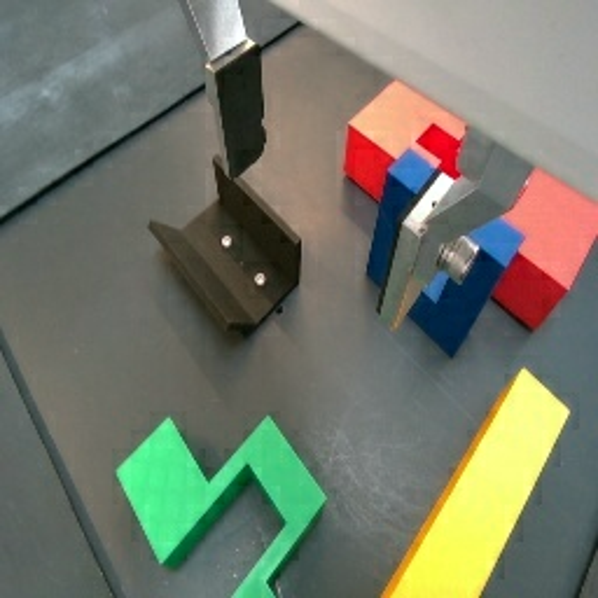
Checking point 311,52 against point 66,57, the farther from the camera turns out to be point 311,52.
Between point 122,178 and point 587,314, the distance is 50 centimeters.
With point 496,269 set to zero depth, point 92,244 sits at 13 centimeters.
The distance between the lens and point 122,178 is 42 centimeters.
From the lens, point 587,314 is about 34 centimeters away.
Point 68,281 has a depth from the camera of 36 centimeters.
Straight-line distance, point 311,52 to point 496,269: 40 centimeters.
